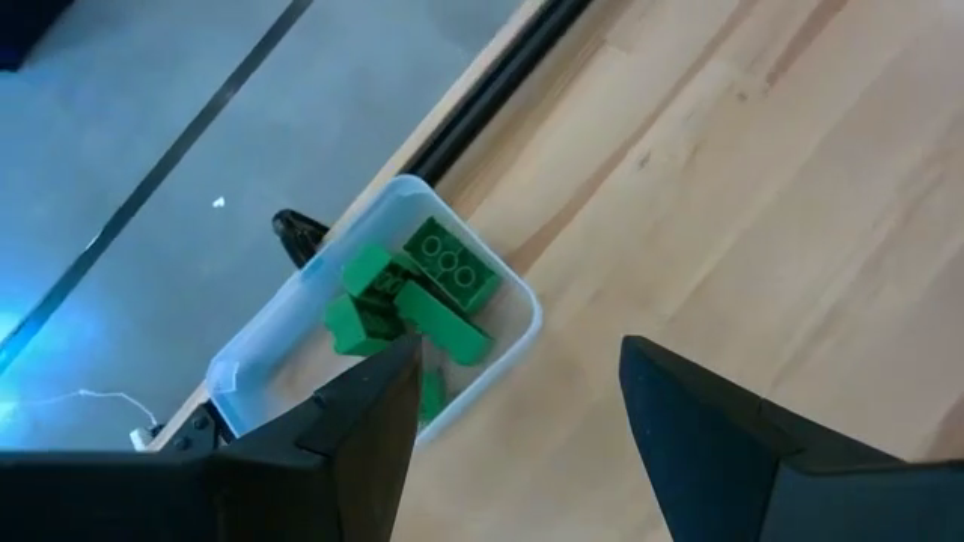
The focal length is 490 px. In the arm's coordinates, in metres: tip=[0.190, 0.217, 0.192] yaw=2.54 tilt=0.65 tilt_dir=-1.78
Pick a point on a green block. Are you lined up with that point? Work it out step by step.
Green block: at (463, 277)
Going straight down, the gripper lands at: (597, 384)
Error right in the image ≈ -0.080 m
Error up in the image ≈ 0.069 m
Image right, in the arm's axes = (cos(yaw), sin(yaw)) = (cos(2.54), sin(2.54)) = (-0.824, 0.566)
Image up, in the arm's axes = (-sin(yaw), cos(yaw)) = (-0.566, -0.824)
Move = error right × image right + error up × image up = -0.080 × (-0.824, 0.566) + 0.069 × (-0.566, -0.824) = (0.027, -0.102) m
Goal = tip + move = (0.190, 0.217) + (0.027, -0.102) = (0.217, 0.115) m
Distance to move = √(0.027² + (-0.102)²) = 0.106 m
Lined up (within 0.02 m)? 0.106 ≥ 0.02, so no
